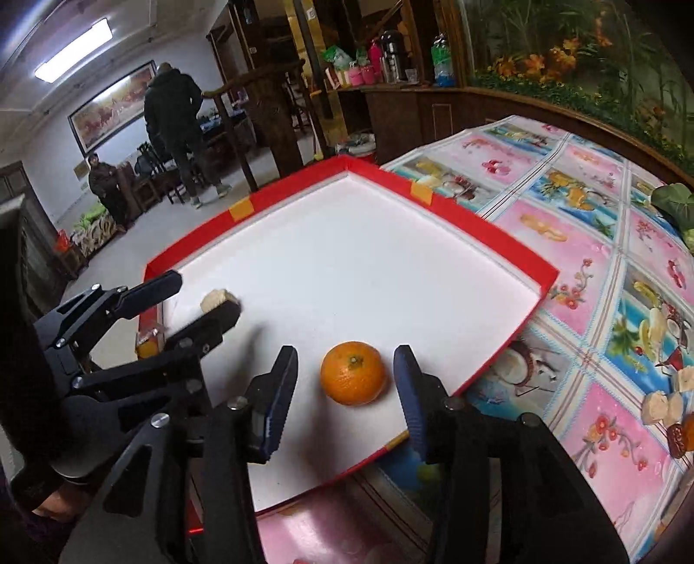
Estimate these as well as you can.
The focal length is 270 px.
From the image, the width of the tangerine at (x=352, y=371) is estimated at 3.1cm.
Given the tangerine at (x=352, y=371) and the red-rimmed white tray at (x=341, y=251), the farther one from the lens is the red-rimmed white tray.
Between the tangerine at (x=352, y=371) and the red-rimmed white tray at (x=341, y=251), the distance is 11.7cm.
